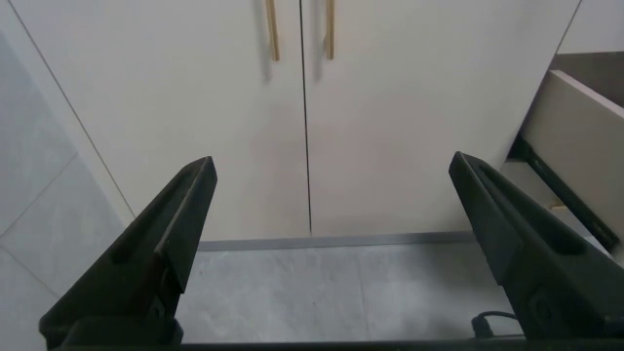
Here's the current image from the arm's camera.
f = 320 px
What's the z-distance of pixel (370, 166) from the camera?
Around 24.7 inches
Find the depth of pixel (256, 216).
Around 27.8 inches
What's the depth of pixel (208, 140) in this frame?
Around 22.4 inches
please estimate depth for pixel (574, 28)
Around 18.5 inches
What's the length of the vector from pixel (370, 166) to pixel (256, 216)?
Around 10.8 inches
